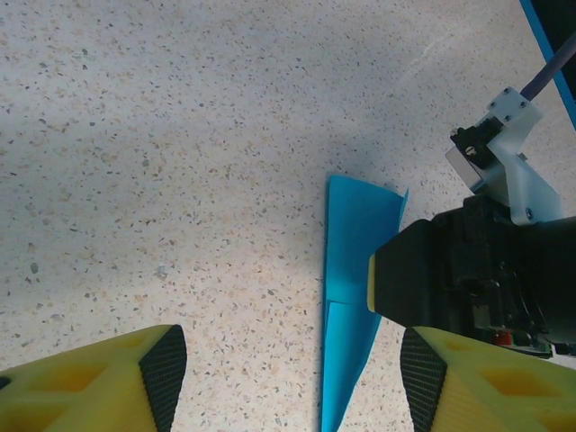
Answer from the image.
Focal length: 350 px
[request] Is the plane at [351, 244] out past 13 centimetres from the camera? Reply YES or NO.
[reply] YES
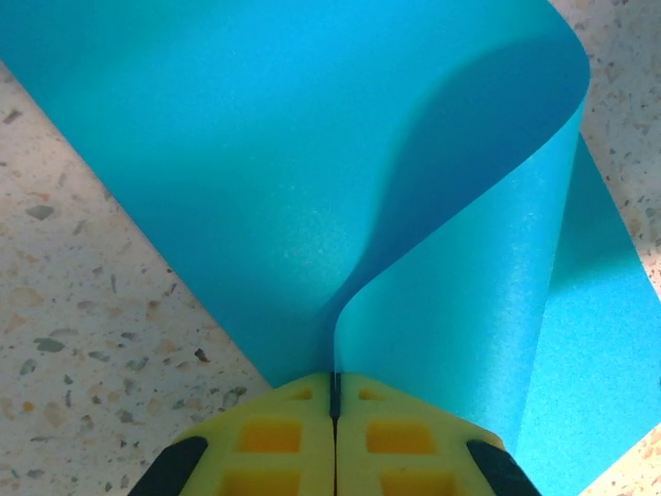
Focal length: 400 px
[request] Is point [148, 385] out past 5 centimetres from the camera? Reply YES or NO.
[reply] YES
